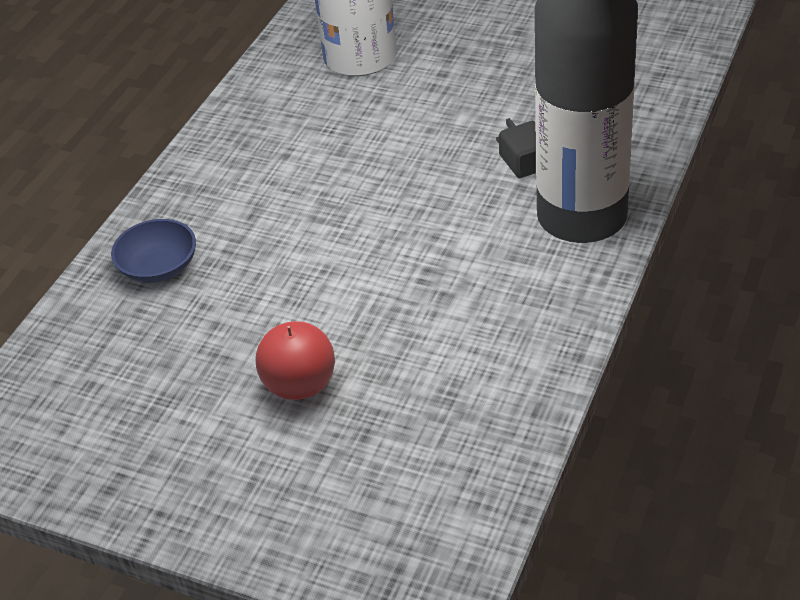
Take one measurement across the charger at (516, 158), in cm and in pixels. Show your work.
Actual size ~ 5.2 cm
Opposite edges: (516, 126), (516, 176)
Size in pixels = 176 - 126 = 50 px
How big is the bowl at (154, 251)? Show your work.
Actual size ~ 7.9 cm
Opposite edges: (111, 251), (194, 251)
Size in pixels = 194 - 111 = 83 px
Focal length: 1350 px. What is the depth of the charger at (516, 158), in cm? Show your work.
Distance = focal length * actual size / size in pixels = 1350 * 5.2 / 50 = 140.4 cm
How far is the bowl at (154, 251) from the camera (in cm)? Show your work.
Distance = focal length * actual size / size in pixels = 1350 * 7.9 / 83 = 128.5 cm
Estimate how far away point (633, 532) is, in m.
1.812
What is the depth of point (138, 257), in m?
1.313
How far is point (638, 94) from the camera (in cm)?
144.1
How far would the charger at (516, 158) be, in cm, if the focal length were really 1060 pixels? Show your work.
Distance = focal length * actual size / size in pixels = 1060 * 5.2 / 50 = 110.2 cm
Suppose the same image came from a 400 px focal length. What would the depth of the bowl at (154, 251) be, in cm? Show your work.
Distance = focal length * actual size / size in pixels = 400 * 7.9 / 83 = 38.1 cm
